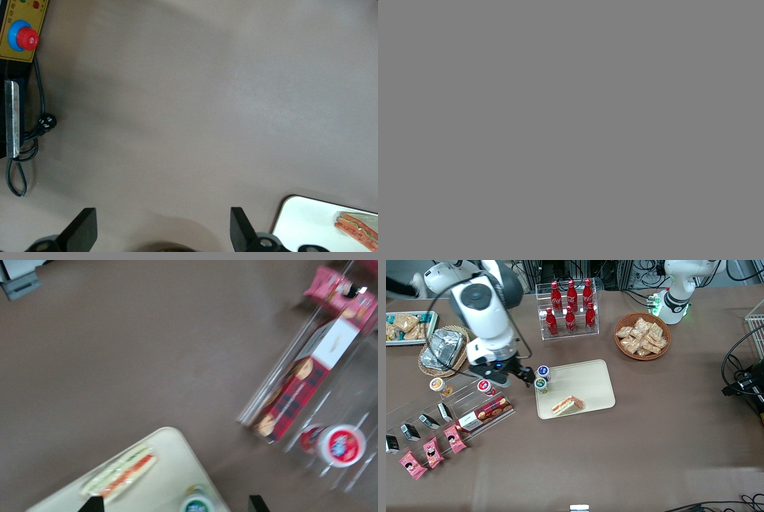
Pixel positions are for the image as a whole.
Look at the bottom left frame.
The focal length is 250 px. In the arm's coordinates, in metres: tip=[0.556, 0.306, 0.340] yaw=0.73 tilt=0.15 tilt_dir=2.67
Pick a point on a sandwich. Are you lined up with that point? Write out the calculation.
Sandwich: at (120, 473)
Going straight down, the gripper lands at: (199, 441)
Offset right in the picture ≈ -0.160 m
Offset up in the picture ≈ -0.062 m
Picture right, in the arm's axes = (cos(yaw), sin(yaw)) = (cos(0.73), sin(0.73)) = (0.745, 0.667)
Picture up, in the arm's axes = (-sin(yaw), cos(yaw)) = (-0.667, 0.745)
Move = offset right · picture right + offset up · picture up = -0.160 · (0.745, 0.667) + (-0.062) · (-0.667, 0.745) = (-0.078, -0.153) m
Target = tip + move = (0.556, 0.306) + (-0.078, -0.153) = (0.478, 0.153) m
Distance to move = √((-0.078)² + (-0.153)²) = 0.172 m
Lined up (within 0.02 m)? 0.172 ≥ 0.02, so no
